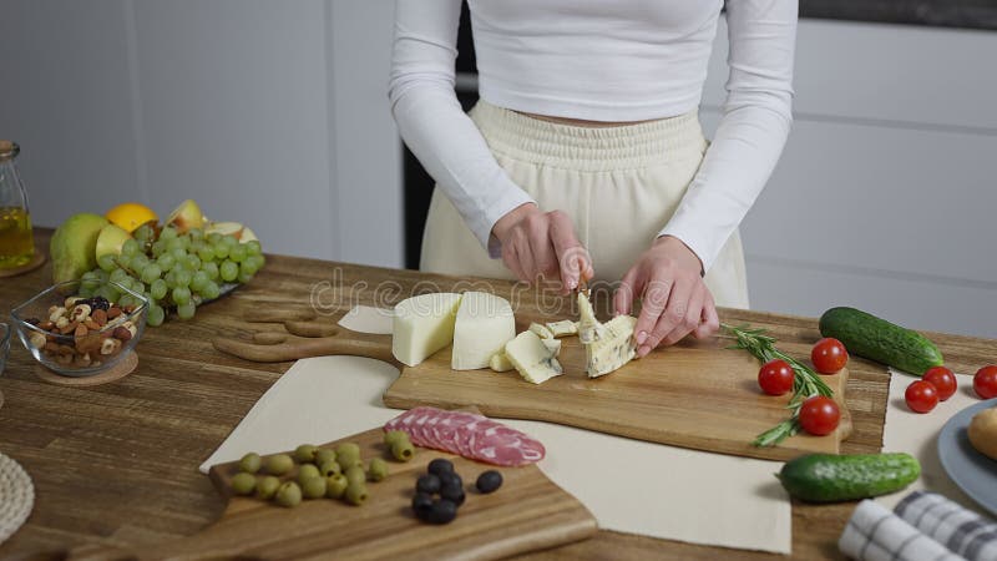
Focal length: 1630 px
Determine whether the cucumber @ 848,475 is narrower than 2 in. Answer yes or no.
yes
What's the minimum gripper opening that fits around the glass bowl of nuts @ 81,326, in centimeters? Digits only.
12.3
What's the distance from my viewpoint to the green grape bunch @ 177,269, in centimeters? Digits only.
168.1
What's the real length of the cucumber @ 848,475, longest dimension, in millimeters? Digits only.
119
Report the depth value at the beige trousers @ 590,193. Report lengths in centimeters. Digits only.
180.3
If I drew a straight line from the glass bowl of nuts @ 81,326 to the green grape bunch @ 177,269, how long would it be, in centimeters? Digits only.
15.8
